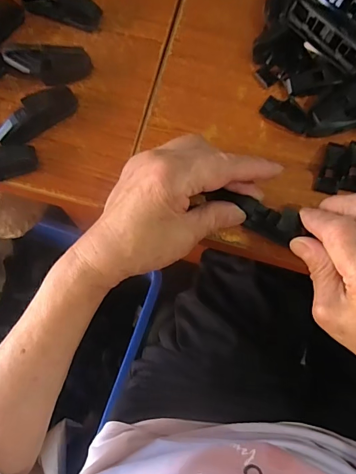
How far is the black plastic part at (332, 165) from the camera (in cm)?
32.3
